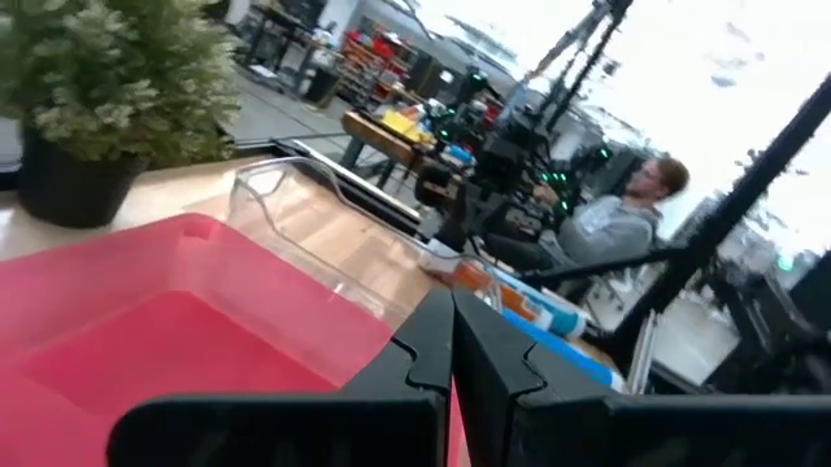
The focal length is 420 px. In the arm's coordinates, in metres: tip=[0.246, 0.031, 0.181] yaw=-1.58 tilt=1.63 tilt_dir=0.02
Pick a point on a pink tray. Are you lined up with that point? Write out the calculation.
Pink tray: pixel (157, 310)
Going straight down, the gripper lands: below the image
Error right in the image ≈ -0.140 m
Error up in the image ≈ 0.189 m
Image right, in the arm's axes = (cos(yaw), sin(yaw)) = (cos(-1.58), sin(-1.58)) = (-0.009, -1.000)
Image up, in the arm's axes = (-sin(yaw), cos(yaw)) = (1.000, -0.009)
Move = error right × image right + error up × image up = -0.140 × (-0.009, -1.000) + 0.189 × (1.000, -0.009) = (0.190, 0.138) m
Goal = tip + move = (0.246, 0.031) + (0.190, 0.138) = (0.436, 0.169) m
Length of the move = √(0.190² + 0.138²) = 0.235 m
Lined up (within 0.02 m)? 0.235 ≥ 0.02, so no
